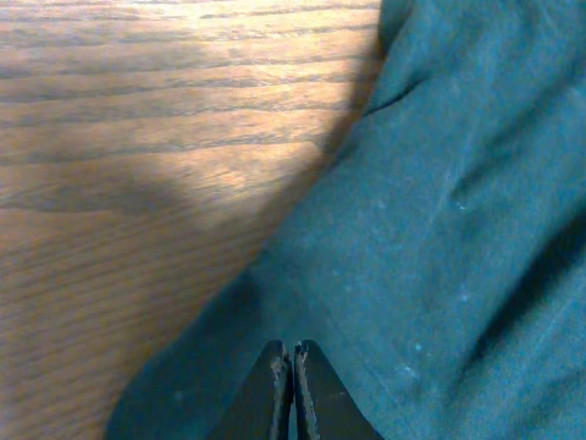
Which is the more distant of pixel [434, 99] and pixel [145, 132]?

Of the pair pixel [434, 99] and pixel [145, 132], the one farther out is pixel [434, 99].

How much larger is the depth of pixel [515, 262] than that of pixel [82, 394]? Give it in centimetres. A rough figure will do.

Compared with pixel [82, 394], pixel [515, 262] is farther from the lens by 6 cm.

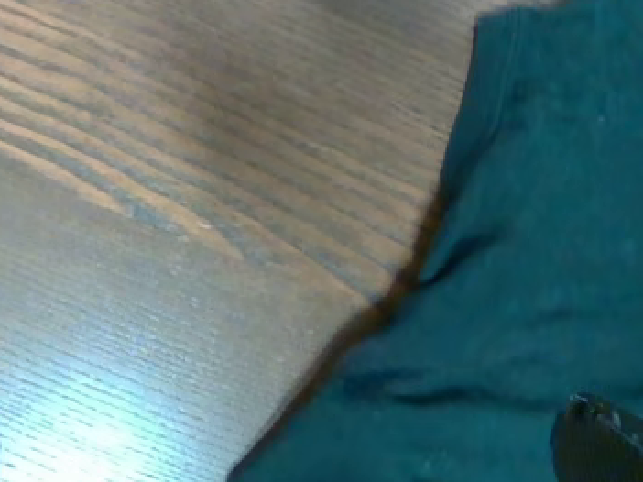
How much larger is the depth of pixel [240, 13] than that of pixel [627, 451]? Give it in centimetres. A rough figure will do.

Compared with pixel [627, 451], pixel [240, 13] is farther from the lens by 23 cm.

